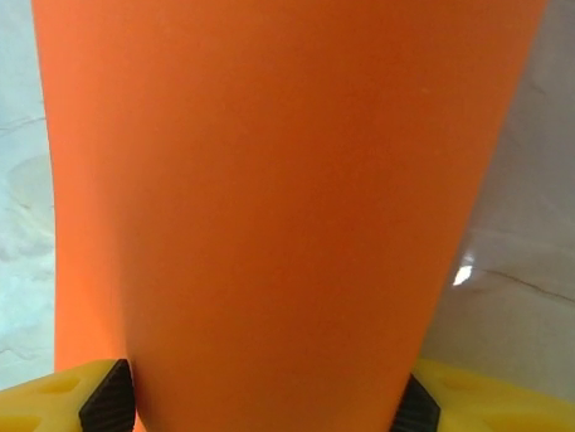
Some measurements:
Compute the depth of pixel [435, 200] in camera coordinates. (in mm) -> Maybe 77 millimeters.
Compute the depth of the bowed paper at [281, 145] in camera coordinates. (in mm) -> Maybe 77 millimeters.
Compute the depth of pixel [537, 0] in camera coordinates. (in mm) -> Maybe 65 millimeters.
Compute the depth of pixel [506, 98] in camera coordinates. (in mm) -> Maybe 72 millimeters.
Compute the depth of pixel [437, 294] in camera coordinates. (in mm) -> Maybe 87 millimeters.
